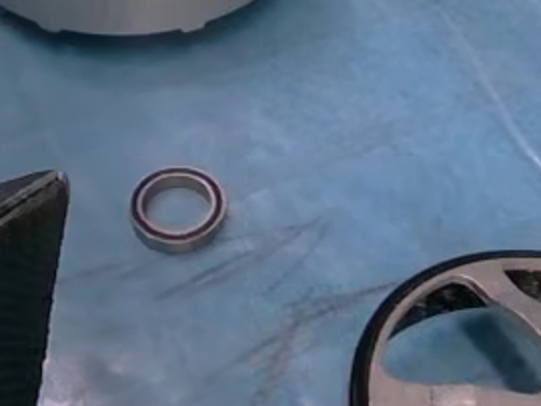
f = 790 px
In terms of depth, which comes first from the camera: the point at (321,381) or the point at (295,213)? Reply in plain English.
Closer: the point at (321,381)
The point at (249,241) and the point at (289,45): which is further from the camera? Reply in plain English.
I'd go with the point at (289,45).
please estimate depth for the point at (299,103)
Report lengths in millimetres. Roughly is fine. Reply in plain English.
Roughly 193 mm.
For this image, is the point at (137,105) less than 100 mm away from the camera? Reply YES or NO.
NO
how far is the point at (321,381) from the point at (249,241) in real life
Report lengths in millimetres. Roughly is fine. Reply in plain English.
Close to 33 mm.
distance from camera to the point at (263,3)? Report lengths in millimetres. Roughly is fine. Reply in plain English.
It's 215 mm away.
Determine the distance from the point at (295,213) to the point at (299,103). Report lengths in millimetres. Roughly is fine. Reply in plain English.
Approximately 33 mm.
